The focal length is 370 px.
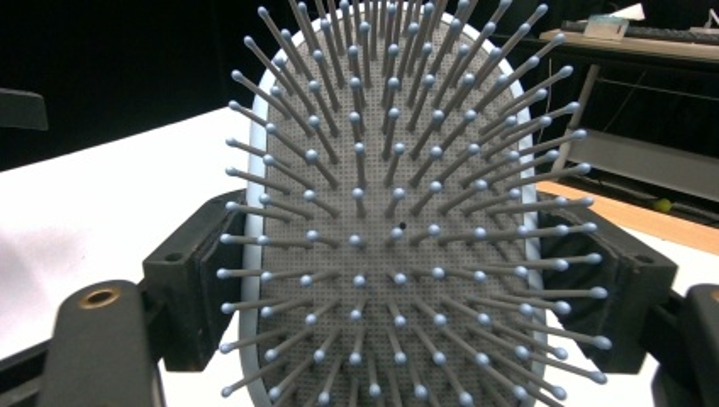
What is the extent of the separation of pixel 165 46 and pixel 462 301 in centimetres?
135.4

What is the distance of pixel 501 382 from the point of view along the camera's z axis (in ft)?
0.215

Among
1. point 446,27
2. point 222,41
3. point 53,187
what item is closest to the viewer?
point 446,27

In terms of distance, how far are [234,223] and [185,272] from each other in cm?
1.9

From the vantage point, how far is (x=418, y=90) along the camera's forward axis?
8.5 centimetres

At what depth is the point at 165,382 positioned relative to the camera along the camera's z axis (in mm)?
204

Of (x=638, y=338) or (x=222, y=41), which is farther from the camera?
(x=222, y=41)

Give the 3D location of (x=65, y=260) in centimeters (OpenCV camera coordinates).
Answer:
(-22.9, 4.5, 28.6)

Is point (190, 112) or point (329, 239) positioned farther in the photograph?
point (190, 112)

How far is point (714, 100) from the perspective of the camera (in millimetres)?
1229

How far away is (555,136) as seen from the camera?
5.005ft

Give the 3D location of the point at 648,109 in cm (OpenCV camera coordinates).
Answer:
(106.1, -34.3, 133.7)

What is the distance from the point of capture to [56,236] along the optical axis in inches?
12.19

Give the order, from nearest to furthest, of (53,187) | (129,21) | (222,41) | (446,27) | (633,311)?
(633,311) → (446,27) → (53,187) → (129,21) → (222,41)

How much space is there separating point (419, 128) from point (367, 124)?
1.2cm

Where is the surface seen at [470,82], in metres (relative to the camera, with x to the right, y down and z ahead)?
(0.025, -0.027, 0.082)

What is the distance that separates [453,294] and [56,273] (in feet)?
1.030

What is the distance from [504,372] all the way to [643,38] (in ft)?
4.515

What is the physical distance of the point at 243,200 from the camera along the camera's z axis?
0.290ft

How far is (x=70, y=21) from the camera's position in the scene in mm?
965

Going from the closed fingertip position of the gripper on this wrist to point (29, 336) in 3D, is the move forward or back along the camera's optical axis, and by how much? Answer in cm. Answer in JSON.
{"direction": "forward", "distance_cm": 11.4}

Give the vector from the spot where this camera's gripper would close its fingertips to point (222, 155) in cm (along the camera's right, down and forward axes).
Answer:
(-17.7, -6.6, 34.3)

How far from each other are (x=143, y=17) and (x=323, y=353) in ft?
4.354

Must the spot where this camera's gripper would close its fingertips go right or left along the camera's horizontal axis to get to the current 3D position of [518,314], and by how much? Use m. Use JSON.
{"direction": "right", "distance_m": 0.025}

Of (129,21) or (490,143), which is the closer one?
(490,143)

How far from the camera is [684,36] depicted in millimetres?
1077

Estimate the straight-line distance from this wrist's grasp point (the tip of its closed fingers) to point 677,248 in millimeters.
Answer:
347
